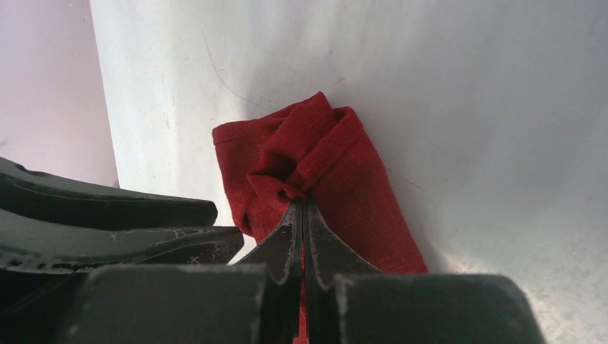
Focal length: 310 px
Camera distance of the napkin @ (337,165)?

About 13.0 cm from the camera.

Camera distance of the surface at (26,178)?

About 9.8 cm from the camera.

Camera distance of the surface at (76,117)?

About 45.4 cm from the camera.

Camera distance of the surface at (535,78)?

About 9.0 cm from the camera.

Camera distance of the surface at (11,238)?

About 7.0 cm from the camera.

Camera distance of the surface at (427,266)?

About 13.4 cm from the camera.

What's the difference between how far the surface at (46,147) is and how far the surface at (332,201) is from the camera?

31.6 cm.

